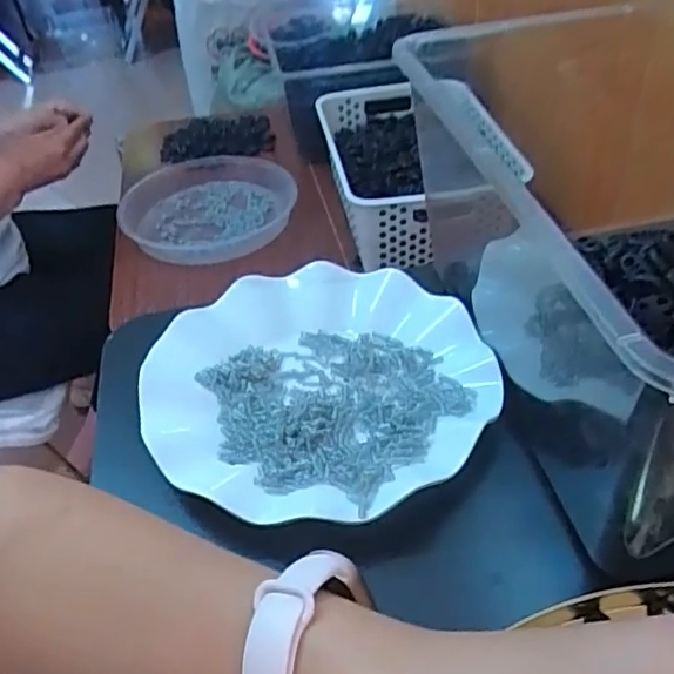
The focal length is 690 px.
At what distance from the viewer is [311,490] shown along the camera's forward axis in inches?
12.46

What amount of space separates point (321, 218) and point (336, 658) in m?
1.03

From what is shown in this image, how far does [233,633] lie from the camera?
21.7 centimetres

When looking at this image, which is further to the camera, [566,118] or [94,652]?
[566,118]

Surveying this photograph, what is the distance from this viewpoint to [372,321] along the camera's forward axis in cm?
41.6

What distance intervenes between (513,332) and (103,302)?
0.74m

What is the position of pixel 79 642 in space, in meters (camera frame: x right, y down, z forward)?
(-0.089, 0.106, 0.237)

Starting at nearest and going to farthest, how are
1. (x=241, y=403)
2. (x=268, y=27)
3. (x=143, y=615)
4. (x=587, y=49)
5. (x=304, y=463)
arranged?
(x=143, y=615) < (x=304, y=463) < (x=241, y=403) < (x=587, y=49) < (x=268, y=27)

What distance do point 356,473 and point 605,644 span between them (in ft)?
0.50

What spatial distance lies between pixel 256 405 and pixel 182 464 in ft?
0.18

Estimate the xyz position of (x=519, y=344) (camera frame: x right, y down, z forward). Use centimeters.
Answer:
(10.1, 0.4, 38.1)

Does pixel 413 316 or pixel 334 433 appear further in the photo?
pixel 413 316

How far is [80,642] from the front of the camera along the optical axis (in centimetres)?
23.7

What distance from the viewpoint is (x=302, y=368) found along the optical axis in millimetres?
399

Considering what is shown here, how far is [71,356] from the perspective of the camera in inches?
39.91

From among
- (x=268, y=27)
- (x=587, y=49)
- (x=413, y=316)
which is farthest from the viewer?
(x=268, y=27)

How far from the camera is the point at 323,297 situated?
0.43m

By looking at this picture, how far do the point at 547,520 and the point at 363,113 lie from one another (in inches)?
30.75

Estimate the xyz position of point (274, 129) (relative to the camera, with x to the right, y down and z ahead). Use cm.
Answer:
(-10.4, -34.2, 113.1)

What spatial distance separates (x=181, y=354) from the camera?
15.46 inches

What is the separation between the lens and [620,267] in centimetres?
41.4

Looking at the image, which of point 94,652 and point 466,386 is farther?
point 466,386

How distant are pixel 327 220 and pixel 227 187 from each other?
21.7 centimetres
